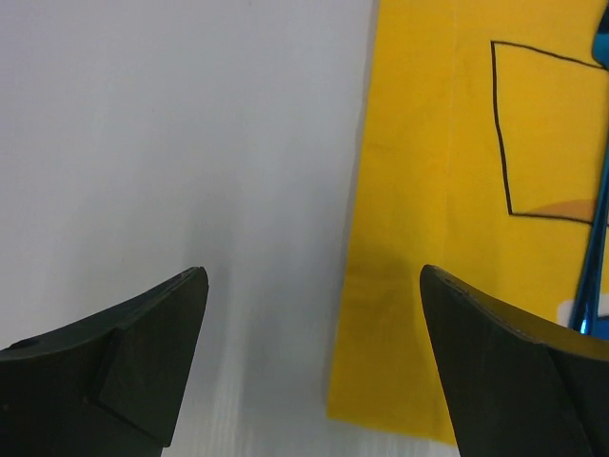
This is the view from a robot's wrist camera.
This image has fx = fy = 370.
(1) In which direction and by how much should the end effector translate sideways to align with the blue utensil, in centimeters?
Solution: 11.5 to the right
